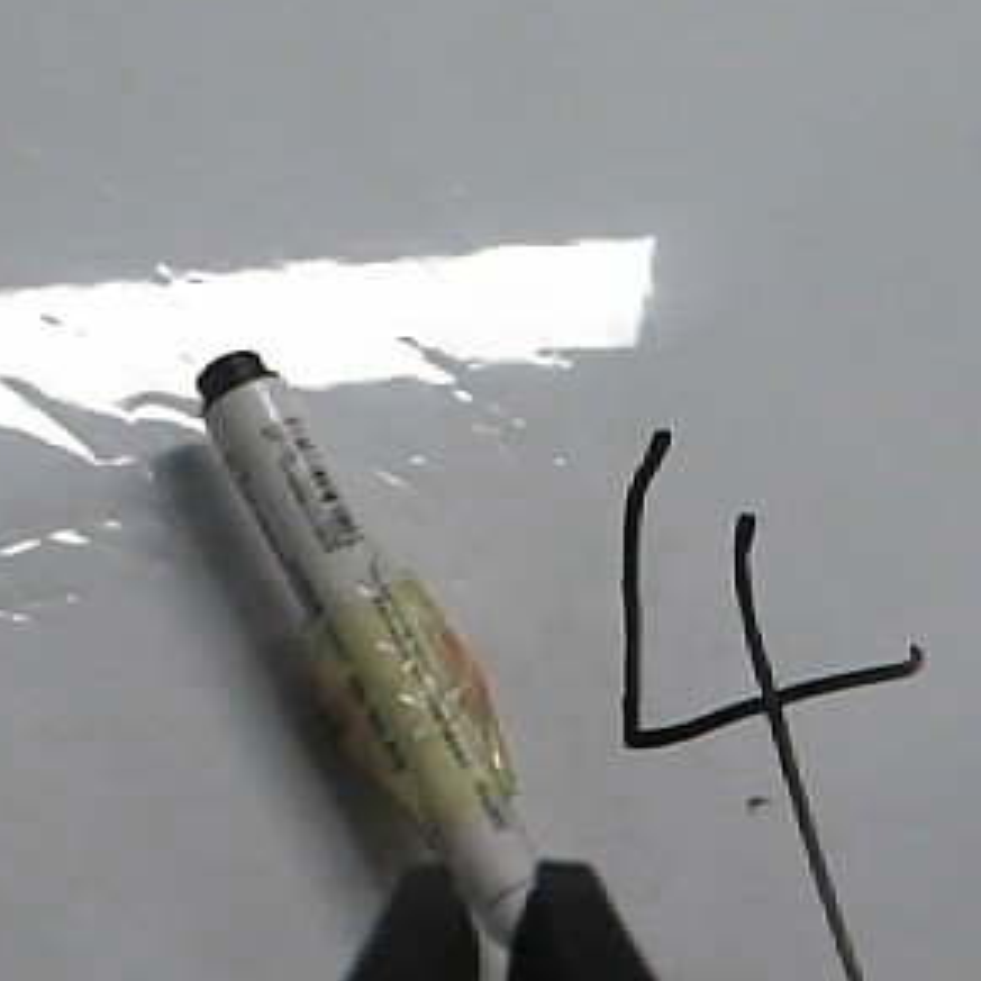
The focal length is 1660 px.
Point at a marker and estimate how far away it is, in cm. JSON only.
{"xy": [399, 679], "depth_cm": 27.7}
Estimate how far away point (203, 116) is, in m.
0.324
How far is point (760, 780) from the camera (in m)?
0.325
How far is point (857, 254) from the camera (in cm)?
37.3
